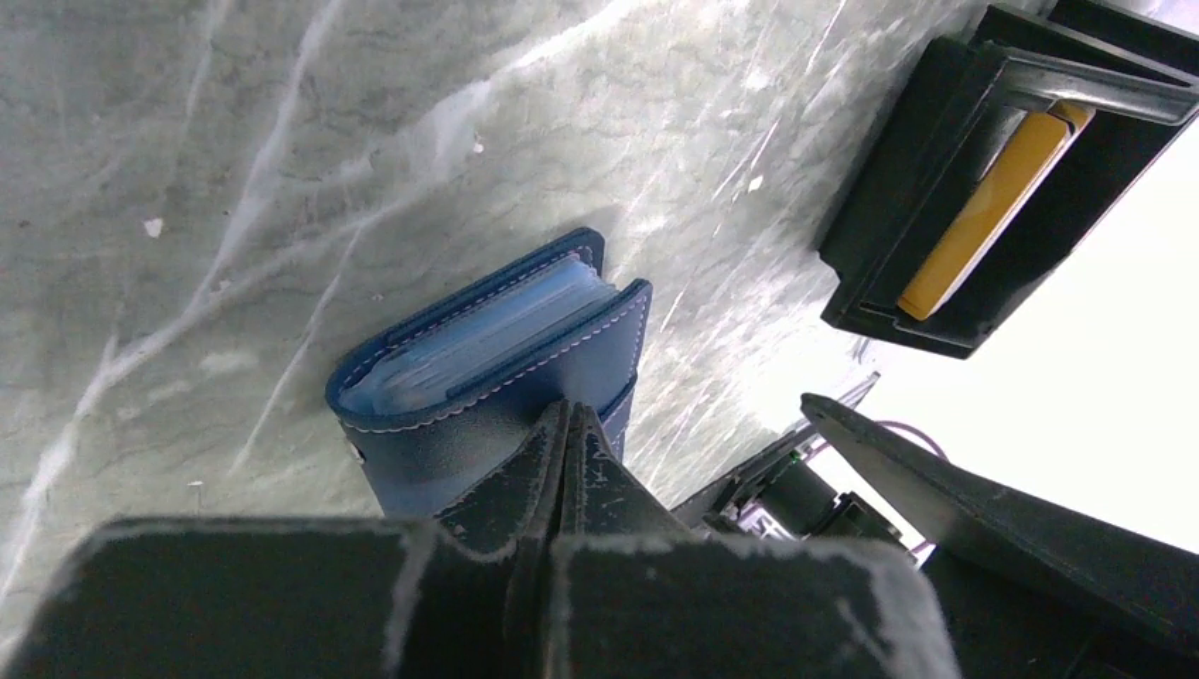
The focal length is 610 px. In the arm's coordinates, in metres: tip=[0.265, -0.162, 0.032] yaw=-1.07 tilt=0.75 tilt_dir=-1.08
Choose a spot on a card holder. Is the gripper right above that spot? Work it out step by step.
Card holder: at (430, 449)
Where the gripper would land: (507, 351)
Offset right in the picture ~ -0.034 m
Offset up in the picture ~ 0.017 m (measured in the arm's xy plane; from this camera angle, the point appears below the landing spot)
Picture right, in the arm's axes = (cos(yaw), sin(yaw)) = (cos(-1.07), sin(-1.07)) = (0.480, -0.877)
Picture up, in the arm's axes = (-sin(yaw), cos(yaw)) = (0.877, 0.480)
Move = offset right * picture right + offset up * picture up = -0.034 * (0.480, -0.877) + 0.017 * (0.877, 0.480) = (-0.001, 0.038) m
Goal = tip + move = (0.265, -0.162) + (-0.001, 0.038) = (0.264, -0.124) m
Length of the move = sqrt((-0.001)**2 + 0.038**2) = 0.038 m
Lined up (within 0.02 m)? 0.038 >= 0.02, so no
